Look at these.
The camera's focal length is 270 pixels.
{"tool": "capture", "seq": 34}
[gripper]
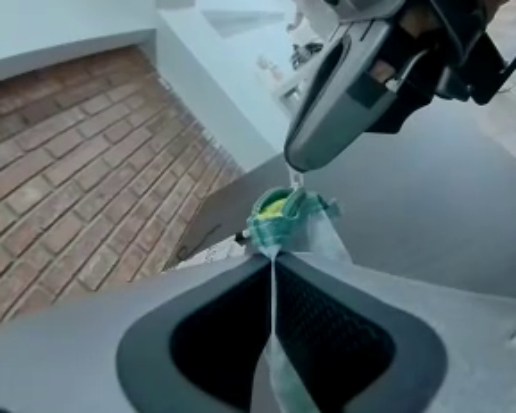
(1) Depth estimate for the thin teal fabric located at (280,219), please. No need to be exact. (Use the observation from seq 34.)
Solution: 13 centimetres.
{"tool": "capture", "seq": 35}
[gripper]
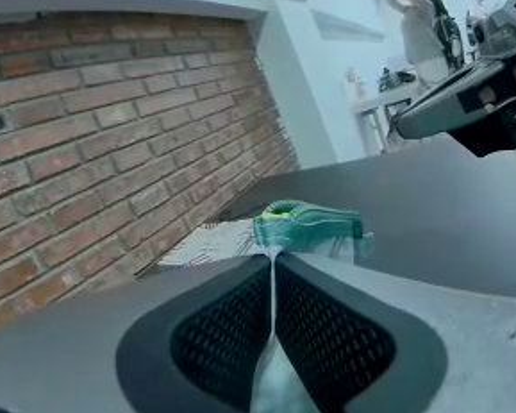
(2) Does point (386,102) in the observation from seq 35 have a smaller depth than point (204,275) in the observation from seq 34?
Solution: No.
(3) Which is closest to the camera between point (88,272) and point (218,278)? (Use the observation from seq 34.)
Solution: Point (218,278).
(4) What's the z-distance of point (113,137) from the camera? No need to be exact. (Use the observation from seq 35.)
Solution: 64 centimetres.
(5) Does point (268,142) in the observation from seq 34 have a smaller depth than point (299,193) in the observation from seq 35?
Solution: No.
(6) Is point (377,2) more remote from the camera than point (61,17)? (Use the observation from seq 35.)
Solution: Yes.
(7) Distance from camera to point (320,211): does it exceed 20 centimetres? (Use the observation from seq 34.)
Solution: No.
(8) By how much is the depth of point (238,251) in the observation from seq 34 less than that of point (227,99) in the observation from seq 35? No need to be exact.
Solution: 39 centimetres.
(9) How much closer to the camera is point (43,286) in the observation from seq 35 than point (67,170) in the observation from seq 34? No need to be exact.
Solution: 14 centimetres.
